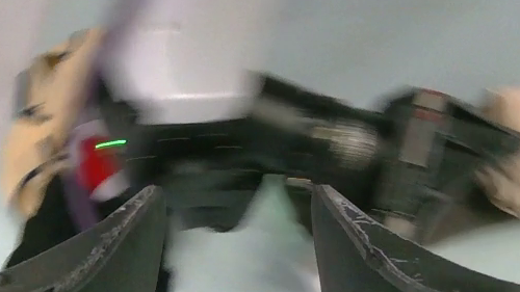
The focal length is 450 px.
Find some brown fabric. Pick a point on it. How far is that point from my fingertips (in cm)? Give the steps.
Where the fingertips would meet: pixel (236, 198), depth ≈ 14.9 cm
Brown fabric: pixel (58, 70), depth ≈ 55.3 cm
Ahead = object depth - fingertip depth = 55.3 - 14.9 = 40.4 cm
Right of the fingertips ≈ -22.5 cm
Down from the fingertips ≈ -10.7 cm
Distance = √(ahead² + right² + down²) = √(40.4² + (-22.5)² + (-10.7)²) = 47.5 cm
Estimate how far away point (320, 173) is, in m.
0.271
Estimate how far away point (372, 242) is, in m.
0.094
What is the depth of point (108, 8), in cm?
59.8
